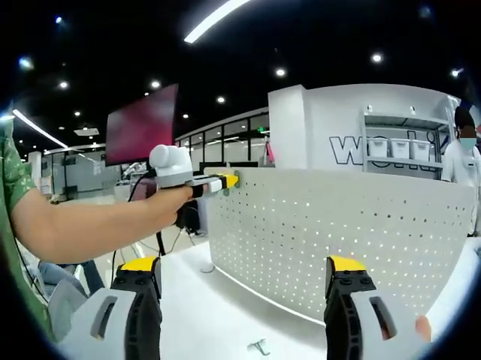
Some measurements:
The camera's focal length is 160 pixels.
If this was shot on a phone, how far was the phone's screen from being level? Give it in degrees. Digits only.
83
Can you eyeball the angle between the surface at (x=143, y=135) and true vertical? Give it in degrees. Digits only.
2
